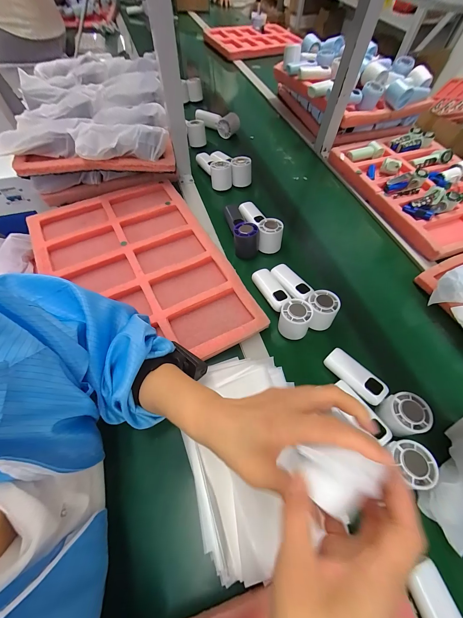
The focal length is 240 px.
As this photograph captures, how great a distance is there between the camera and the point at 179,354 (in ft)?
1.147

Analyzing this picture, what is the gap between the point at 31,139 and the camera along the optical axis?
0.497 metres

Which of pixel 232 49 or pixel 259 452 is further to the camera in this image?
pixel 232 49

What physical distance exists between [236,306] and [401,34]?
6.880 feet

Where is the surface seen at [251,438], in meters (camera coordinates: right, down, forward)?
(0.017, 0.111, 0.205)

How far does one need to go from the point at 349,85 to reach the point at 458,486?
79.6 centimetres

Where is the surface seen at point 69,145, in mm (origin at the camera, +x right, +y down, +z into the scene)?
(-341, -344, 501)

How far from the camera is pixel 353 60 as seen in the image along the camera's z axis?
509 mm

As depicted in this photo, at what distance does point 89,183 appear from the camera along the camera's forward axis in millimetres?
582

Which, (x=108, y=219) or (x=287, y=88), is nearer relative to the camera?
(x=108, y=219)

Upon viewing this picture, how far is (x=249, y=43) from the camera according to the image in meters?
1.054

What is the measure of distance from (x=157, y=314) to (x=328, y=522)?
356 millimetres

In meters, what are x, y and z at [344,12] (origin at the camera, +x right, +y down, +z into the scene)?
(0.800, -2.092, 1.683)

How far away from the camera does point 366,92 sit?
0.638 m

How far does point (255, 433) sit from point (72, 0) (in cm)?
209.9

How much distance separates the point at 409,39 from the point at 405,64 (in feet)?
4.457

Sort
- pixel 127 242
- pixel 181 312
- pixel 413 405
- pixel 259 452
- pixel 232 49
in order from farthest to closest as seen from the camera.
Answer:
pixel 232 49 > pixel 127 242 > pixel 181 312 > pixel 413 405 > pixel 259 452

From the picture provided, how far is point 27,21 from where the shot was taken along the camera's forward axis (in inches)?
31.24

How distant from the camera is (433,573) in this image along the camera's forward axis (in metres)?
0.276

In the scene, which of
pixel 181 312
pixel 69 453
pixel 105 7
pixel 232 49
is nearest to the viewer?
pixel 69 453

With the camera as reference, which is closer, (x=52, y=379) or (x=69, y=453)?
(x=52, y=379)

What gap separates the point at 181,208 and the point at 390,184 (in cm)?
52.8

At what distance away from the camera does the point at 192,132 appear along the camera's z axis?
2.339 feet
